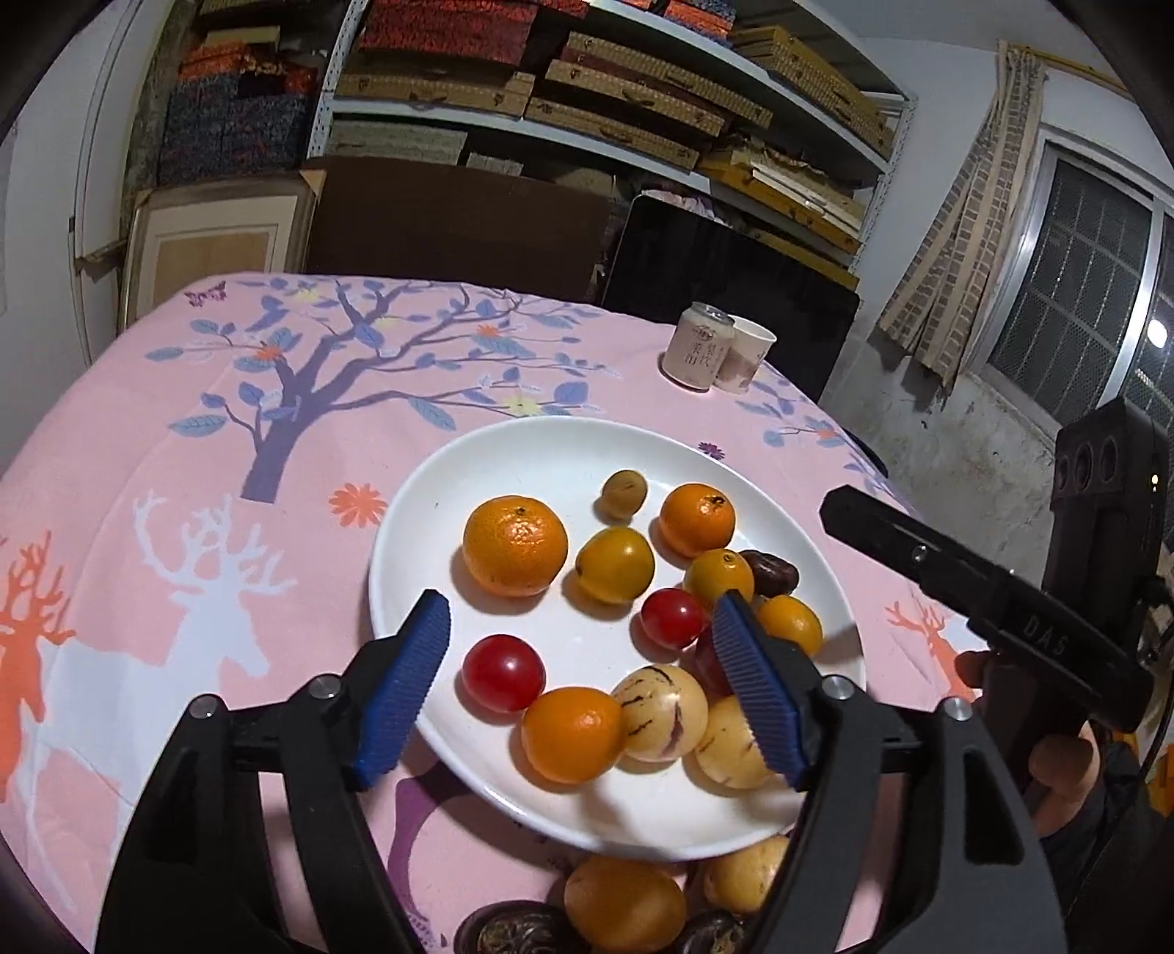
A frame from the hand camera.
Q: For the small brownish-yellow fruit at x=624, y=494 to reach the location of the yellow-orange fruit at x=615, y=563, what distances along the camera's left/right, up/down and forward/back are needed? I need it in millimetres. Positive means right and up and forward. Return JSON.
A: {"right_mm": -10, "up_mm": -30, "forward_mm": -61}
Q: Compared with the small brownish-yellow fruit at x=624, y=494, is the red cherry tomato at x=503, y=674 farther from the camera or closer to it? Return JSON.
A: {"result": "closer"}
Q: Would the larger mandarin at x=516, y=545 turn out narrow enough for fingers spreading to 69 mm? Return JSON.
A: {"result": true}
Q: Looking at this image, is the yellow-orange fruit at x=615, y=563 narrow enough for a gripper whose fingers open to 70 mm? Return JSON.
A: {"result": true}
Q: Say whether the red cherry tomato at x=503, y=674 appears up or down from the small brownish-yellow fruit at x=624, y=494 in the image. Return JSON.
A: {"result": "down"}
